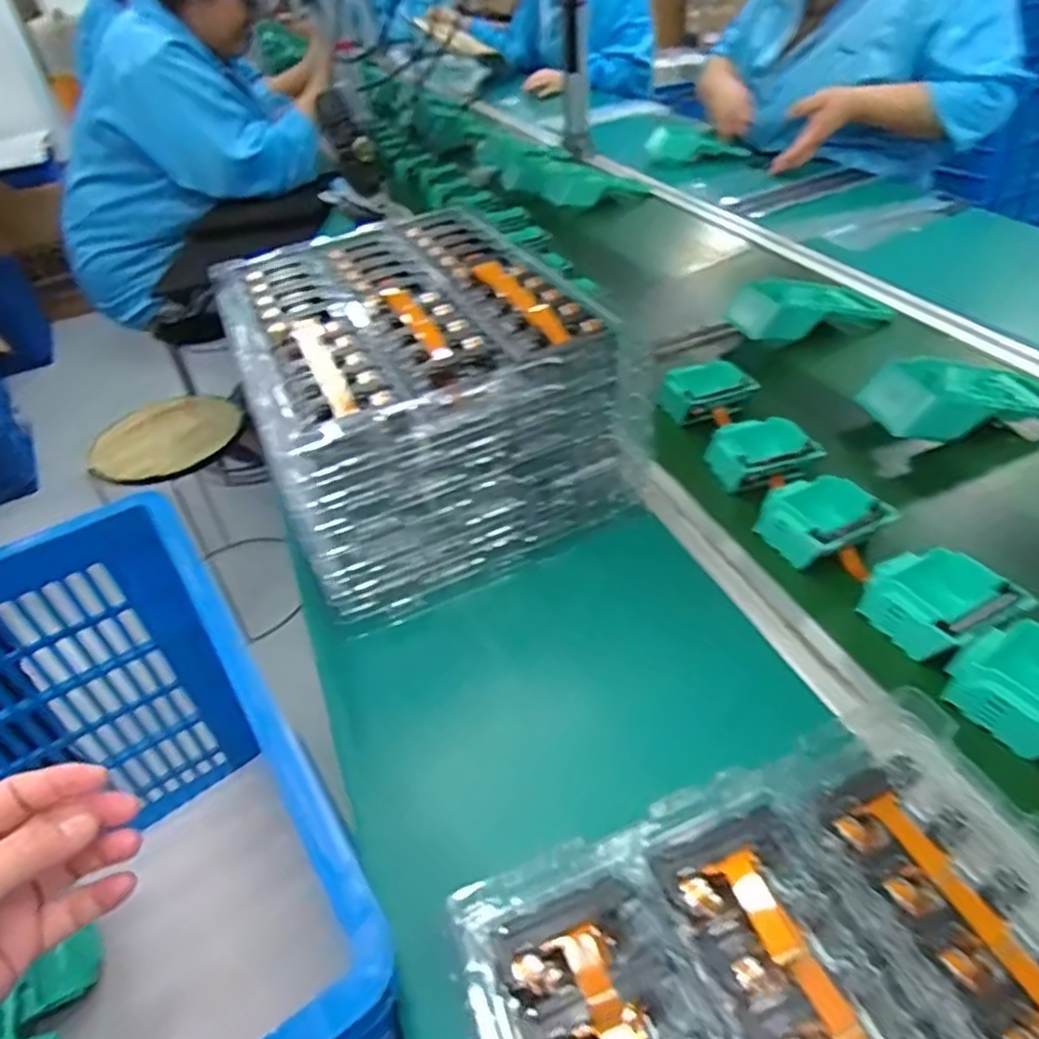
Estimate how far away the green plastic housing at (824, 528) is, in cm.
56.9
